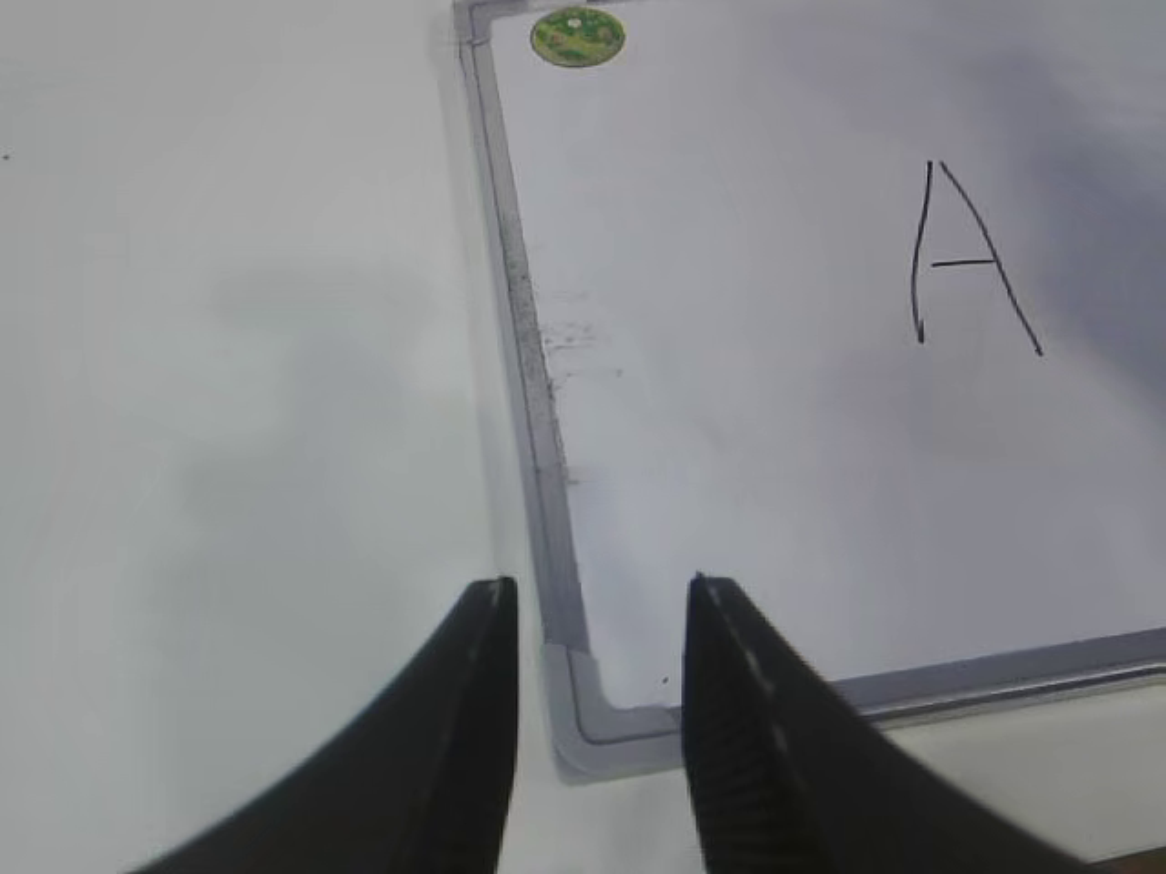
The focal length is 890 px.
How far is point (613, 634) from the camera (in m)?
0.341
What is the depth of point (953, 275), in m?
0.437
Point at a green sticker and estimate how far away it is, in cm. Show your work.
Pixel: (569, 37)
Endpoints: (531, 37), (623, 37)
Size in pixels = 623 - 531 = 92 px
Real size ~ 5.5 cm
Depth = focal length * real size / size in pixels = 890 * 5.5 / 92 = 53.2 cm
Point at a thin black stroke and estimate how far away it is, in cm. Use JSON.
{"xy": [944, 168], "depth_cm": 47.7}
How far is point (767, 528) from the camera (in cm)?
36.4
